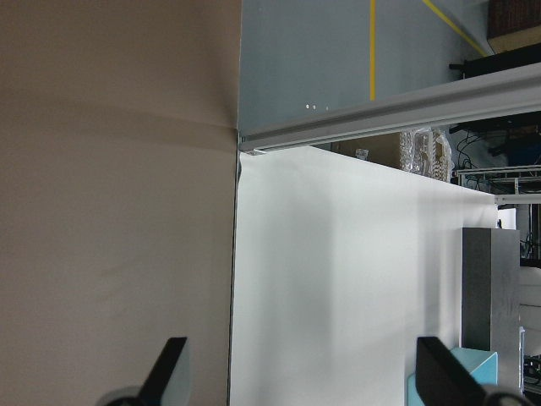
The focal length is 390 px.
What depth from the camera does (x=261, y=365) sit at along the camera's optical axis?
25.83 inches

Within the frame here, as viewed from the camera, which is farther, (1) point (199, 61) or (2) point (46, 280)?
(1) point (199, 61)

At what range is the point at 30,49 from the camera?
1.389 feet

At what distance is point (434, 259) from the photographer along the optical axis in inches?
46.42

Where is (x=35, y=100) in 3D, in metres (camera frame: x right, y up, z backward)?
(-0.257, 0.111, -0.425)

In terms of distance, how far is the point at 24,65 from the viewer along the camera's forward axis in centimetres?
41.9

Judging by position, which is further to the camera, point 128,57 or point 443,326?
point 443,326

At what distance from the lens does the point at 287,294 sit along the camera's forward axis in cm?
71.5

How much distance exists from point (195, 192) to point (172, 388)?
0.466m

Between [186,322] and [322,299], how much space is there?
0.319m

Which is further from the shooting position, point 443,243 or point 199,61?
point 443,243

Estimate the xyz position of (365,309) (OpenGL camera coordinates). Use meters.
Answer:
(0.214, -0.246, -0.888)

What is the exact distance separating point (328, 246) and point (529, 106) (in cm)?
50.4

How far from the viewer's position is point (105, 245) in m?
0.478

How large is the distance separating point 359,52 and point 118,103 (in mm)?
1953

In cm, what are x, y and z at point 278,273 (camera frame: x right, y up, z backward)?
(1.2, -13.0, -70.4)

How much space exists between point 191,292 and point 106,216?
164mm

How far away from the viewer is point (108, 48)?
0.486m

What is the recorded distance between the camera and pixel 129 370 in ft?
1.627

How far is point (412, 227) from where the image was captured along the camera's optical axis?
1.096 metres

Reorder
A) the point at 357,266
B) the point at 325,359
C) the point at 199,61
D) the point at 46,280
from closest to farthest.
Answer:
the point at 46,280
the point at 199,61
the point at 325,359
the point at 357,266

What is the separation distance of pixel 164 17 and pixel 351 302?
0.652 meters

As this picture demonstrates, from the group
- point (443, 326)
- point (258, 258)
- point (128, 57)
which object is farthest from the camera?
point (443, 326)
